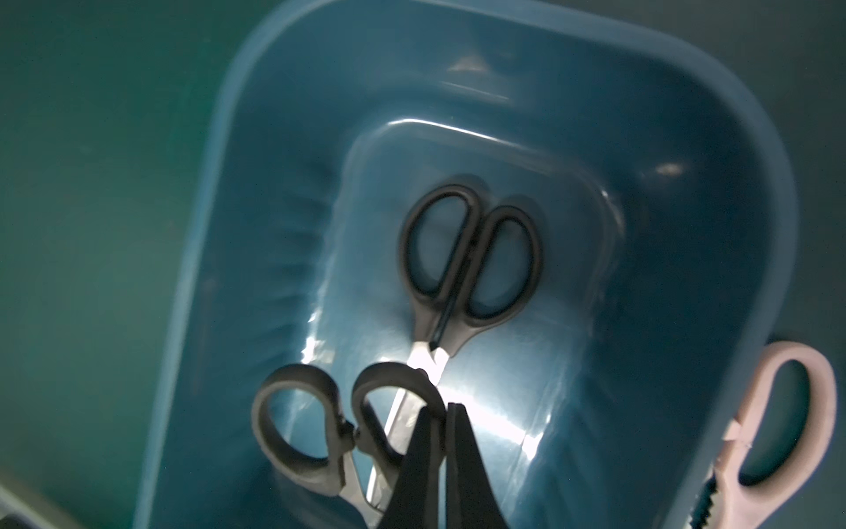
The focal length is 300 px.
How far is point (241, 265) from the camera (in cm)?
11.6
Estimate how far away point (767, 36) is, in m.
0.124
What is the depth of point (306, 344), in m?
0.161
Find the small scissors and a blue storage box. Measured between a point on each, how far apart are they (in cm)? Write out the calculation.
Small scissors: at (447, 324), depth: about 14.4 cm
Blue storage box: at (377, 100), depth: about 12.9 cm
Difference across the image: about 9.9 cm
Depth difference = 14.4 - 12.9 = 1.5 cm
Total distance = sqrt(difference across the image^2 + depth difference^2) = sqrt(9.9^2 + 1.5^2) = 10.0 cm
